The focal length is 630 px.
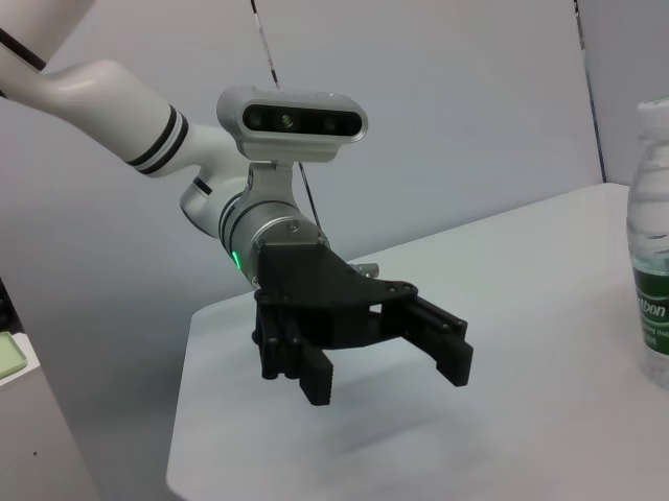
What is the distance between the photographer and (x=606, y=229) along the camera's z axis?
715 mm

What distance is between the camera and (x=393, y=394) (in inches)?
19.28

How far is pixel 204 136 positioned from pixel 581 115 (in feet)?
1.854

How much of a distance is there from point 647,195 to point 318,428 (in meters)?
0.274

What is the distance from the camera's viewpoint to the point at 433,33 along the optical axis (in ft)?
2.680

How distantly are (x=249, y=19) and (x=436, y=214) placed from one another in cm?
35.3

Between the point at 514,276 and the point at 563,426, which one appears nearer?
the point at 563,426

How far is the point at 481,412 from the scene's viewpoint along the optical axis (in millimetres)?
435

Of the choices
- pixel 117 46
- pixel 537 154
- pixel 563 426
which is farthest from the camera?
pixel 537 154

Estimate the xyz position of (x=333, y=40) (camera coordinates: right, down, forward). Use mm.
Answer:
(-10, -267, 800)

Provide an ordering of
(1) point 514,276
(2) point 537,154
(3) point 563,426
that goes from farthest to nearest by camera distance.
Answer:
1. (2) point 537,154
2. (1) point 514,276
3. (3) point 563,426

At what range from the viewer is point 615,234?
2.280ft

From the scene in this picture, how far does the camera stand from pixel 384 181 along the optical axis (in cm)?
85.9

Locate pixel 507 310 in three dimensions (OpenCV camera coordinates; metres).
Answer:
(0.152, 0.054, 0.581)

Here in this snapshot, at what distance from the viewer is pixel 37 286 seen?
820 mm

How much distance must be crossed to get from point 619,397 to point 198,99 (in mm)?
595

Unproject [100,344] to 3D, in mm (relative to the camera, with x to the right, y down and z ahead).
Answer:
(-322, 125, 853)

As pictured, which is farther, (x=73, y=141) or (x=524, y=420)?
(x=73, y=141)

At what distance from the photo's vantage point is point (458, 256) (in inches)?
30.04

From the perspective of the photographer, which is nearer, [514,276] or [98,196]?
[514,276]

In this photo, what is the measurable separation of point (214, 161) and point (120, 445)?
535 millimetres

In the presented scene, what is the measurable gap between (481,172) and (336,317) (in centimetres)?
58.2

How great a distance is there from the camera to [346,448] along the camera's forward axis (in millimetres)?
438
